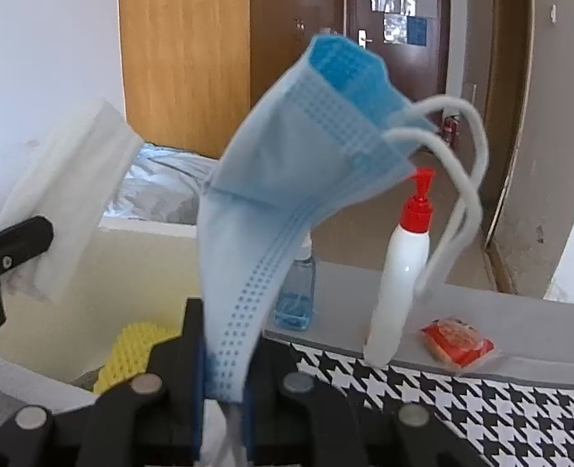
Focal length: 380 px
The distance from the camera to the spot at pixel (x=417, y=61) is 3.22 m.
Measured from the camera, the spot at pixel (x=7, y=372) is 0.13 m away.
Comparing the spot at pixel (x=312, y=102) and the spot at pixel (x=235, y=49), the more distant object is the spot at pixel (x=235, y=49).
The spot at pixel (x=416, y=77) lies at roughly 3.30 m from the camera.
